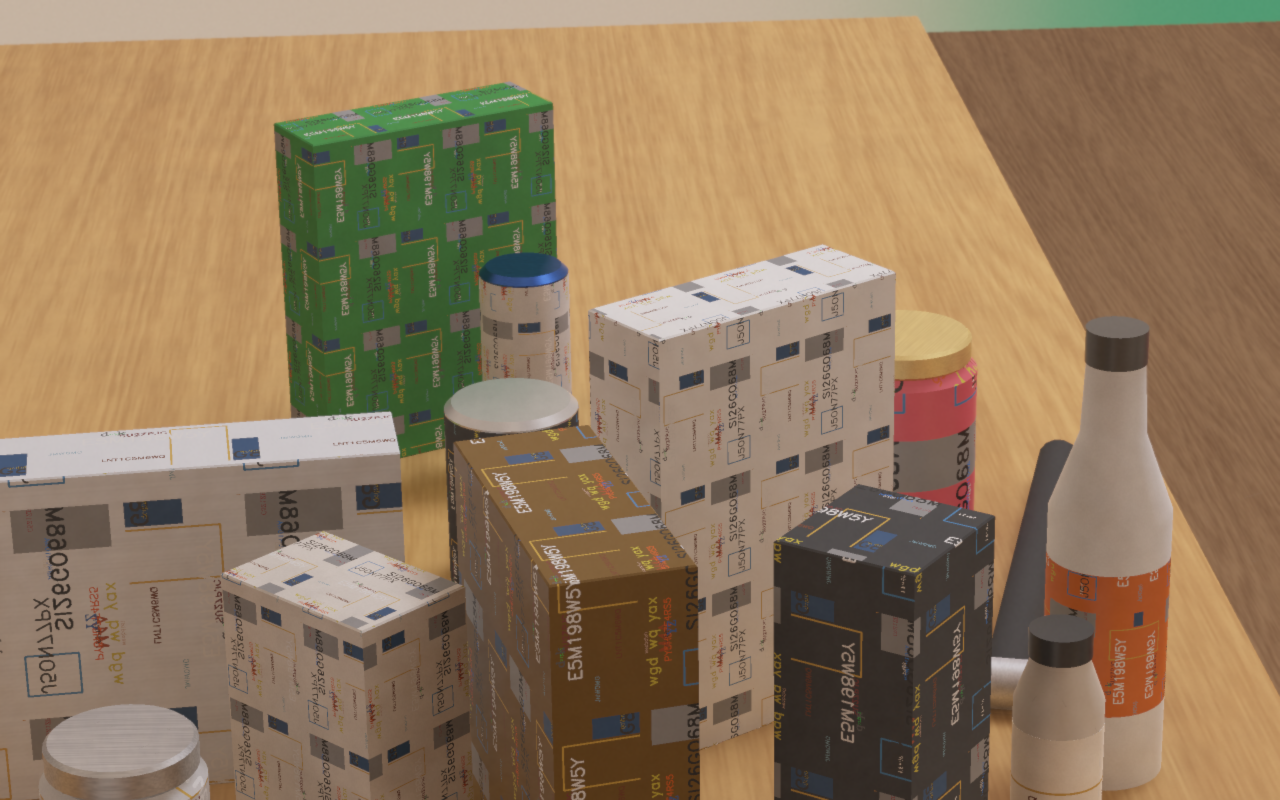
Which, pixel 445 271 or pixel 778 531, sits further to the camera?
pixel 445 271

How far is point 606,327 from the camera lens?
5.229 feet

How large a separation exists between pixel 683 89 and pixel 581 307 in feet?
1.756

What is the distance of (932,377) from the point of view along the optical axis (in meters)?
1.807

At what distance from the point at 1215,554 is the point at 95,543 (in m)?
2.559

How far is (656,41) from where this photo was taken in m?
2.901

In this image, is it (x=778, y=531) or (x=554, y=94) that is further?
(x=554, y=94)

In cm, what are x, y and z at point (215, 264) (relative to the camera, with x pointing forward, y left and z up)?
(236.4, 30.5, 9.7)

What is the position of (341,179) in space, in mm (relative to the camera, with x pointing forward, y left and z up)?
(1938, 176, 130)

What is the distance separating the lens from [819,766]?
143.5 centimetres

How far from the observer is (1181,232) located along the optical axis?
5.059 meters

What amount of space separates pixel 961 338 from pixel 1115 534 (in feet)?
0.933

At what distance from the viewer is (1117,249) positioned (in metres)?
4.990

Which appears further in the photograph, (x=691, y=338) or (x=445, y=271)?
(x=445, y=271)

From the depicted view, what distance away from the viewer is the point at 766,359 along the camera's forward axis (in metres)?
1.609

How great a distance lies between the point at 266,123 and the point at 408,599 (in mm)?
1287

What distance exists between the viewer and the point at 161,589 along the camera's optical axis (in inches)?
62.62
